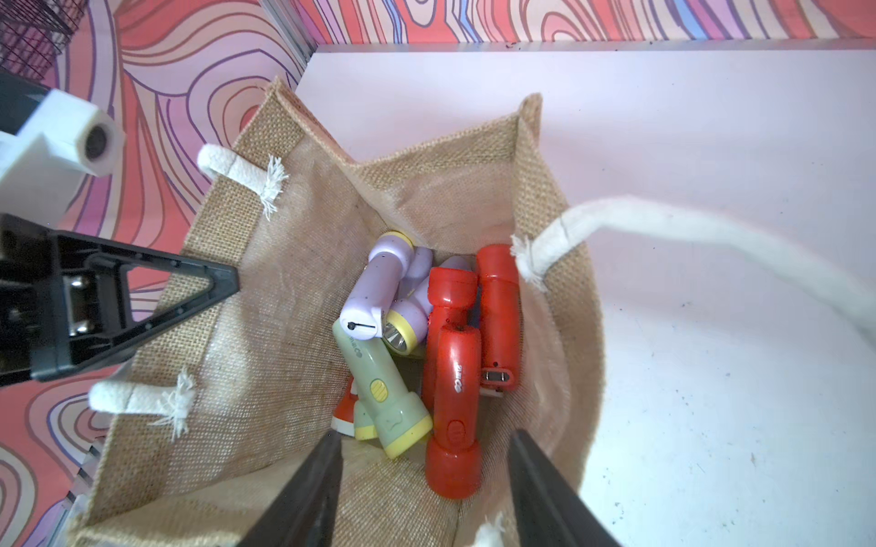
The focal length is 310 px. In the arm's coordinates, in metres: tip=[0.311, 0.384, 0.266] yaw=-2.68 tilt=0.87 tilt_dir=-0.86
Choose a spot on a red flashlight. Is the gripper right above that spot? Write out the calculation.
Red flashlight: pixel (454, 447)
Where the gripper would land: (490, 419)
Offset right in the image: about -0.025 m
Offset up in the image: about -0.018 m
Image right, in the arm's axes = (cos(yaw), sin(yaw)) = (cos(-2.68), sin(-2.68)) = (-0.895, -0.445)
Image up, in the arm's axes = (-sin(yaw), cos(yaw)) = (0.445, -0.895)
Move = offset right * image right + offset up * image up = -0.025 * (-0.895, -0.445) + (-0.018) * (0.445, -0.895) = (0.014, 0.027) m
New position = tip + move = (0.311, 0.384) + (0.014, 0.027) = (0.325, 0.411) m
Distance to move = sqrt(0.014^2 + 0.027^2) = 0.030 m
Lined up (within 0.02 m)? 0.030 >= 0.02, so no
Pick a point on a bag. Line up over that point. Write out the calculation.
Bag: pixel (466, 188)
Where the gripper would land: (490, 419)
Offset right in the image: about 0.008 m (measured in the arm's xy plane; from this camera angle, the point appears left of the landing spot)
Offset up in the image: about 0.132 m
Image right, in the arm's axes = (cos(yaw), sin(yaw)) = (cos(-2.68), sin(-2.68)) = (-0.895, -0.445)
Image up, in the arm's axes = (-sin(yaw), cos(yaw)) = (0.445, -0.895)
Move = offset right * image right + offset up * image up = 0.008 * (-0.895, -0.445) + 0.132 * (0.445, -0.895) = (0.052, -0.122) m
New position = tip + move = (0.311, 0.384) + (0.052, -0.122) = (0.363, 0.262) m
Distance to move = sqrt(0.052^2 + (-0.122)^2) = 0.133 m
Lined up before moving (within 0.02 m)? 0.133 >= 0.02, so no
